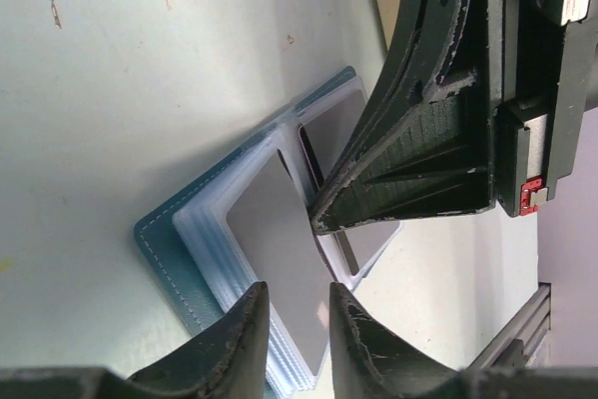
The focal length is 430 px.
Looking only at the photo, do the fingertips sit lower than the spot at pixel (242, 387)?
No.
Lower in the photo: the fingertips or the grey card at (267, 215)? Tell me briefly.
The fingertips are lower in the photo.
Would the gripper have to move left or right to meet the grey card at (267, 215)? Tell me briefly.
Left, no doubt.
